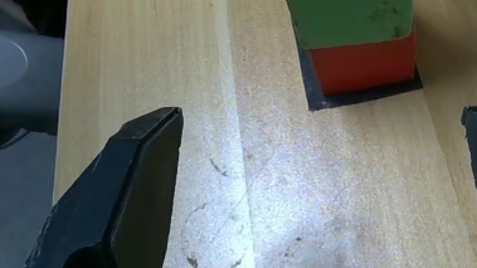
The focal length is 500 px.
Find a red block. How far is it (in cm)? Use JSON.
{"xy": [346, 68], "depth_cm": 19.7}
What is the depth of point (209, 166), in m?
0.215
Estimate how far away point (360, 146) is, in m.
0.204
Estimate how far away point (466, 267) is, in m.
0.175
